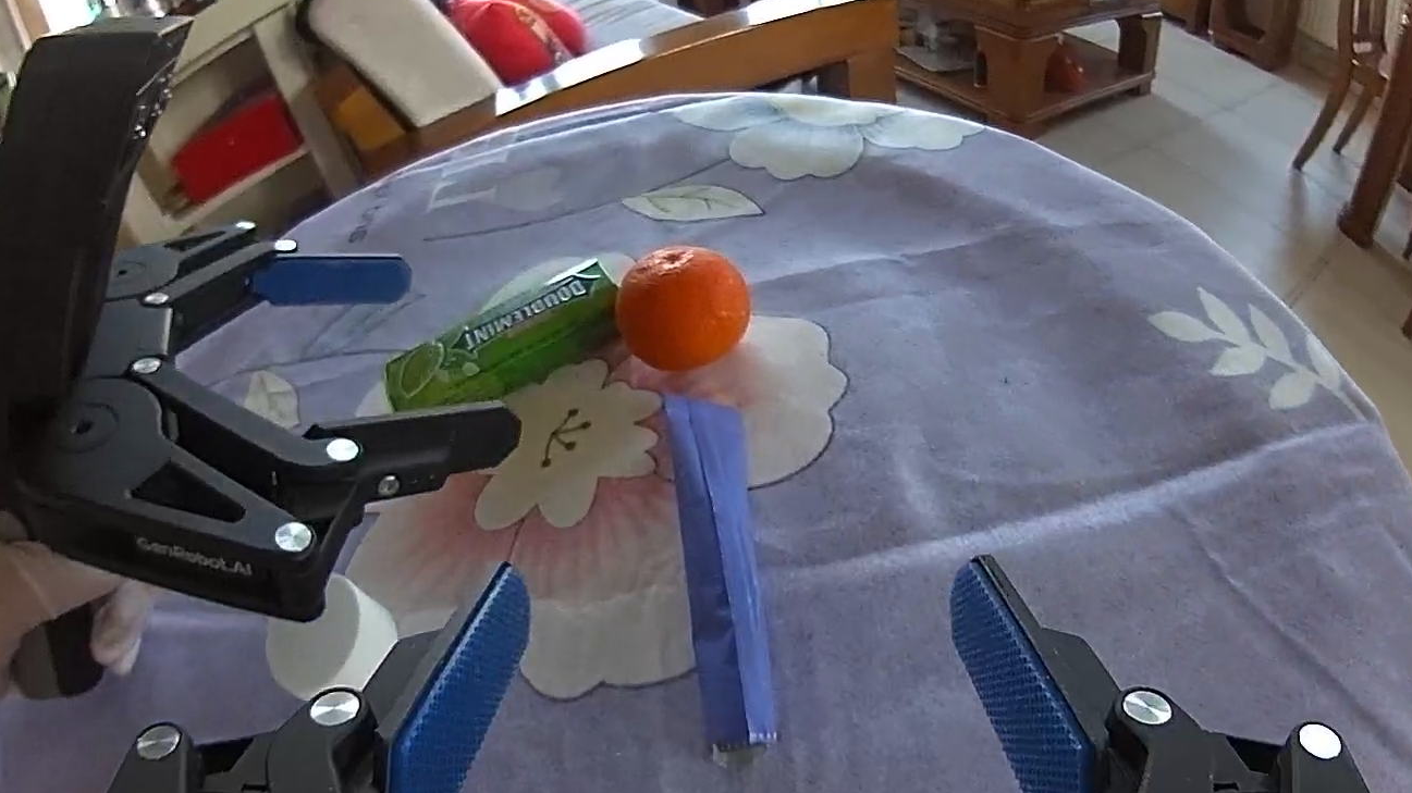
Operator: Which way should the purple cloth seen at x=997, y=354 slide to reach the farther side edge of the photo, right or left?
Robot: left
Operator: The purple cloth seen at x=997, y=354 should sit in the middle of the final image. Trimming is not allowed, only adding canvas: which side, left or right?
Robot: right
